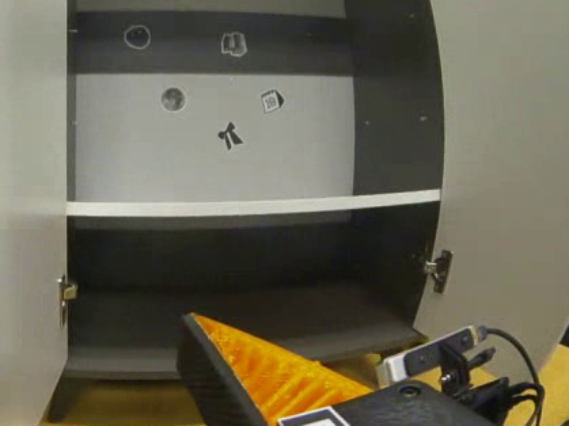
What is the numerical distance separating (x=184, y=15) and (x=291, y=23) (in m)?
0.186

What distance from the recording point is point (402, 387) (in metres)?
0.106

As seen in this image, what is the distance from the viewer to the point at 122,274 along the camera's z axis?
2.107 feet

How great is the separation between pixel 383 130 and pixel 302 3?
0.280 metres

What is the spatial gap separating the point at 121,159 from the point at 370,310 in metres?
0.466

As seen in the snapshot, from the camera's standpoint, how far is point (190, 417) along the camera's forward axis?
515 millimetres

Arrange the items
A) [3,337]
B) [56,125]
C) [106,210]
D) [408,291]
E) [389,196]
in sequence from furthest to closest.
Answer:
[408,291] > [389,196] > [106,210] > [56,125] > [3,337]

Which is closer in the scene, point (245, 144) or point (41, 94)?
point (41, 94)

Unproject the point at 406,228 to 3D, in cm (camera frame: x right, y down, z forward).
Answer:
(17.7, 3.0, 60.4)

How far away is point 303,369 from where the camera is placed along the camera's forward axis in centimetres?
12.7

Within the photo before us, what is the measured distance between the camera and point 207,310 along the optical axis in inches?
23.61

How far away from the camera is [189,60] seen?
2.077ft

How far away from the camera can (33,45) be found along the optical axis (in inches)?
9.43

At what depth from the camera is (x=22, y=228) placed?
0.768 feet

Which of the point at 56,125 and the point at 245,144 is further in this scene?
the point at 245,144

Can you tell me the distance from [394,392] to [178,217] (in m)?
0.579

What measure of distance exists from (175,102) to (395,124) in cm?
34.6

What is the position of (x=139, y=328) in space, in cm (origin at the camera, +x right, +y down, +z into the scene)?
(-17.0, 17.2, 51.9)

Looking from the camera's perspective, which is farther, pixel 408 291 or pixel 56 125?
pixel 408 291

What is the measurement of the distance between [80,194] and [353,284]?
0.483 metres

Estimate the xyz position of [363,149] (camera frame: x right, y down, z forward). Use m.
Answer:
(0.138, -0.112, 0.732)

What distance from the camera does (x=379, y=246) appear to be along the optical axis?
2.197ft

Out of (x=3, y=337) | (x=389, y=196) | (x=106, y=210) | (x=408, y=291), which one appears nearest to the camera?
(x=3, y=337)
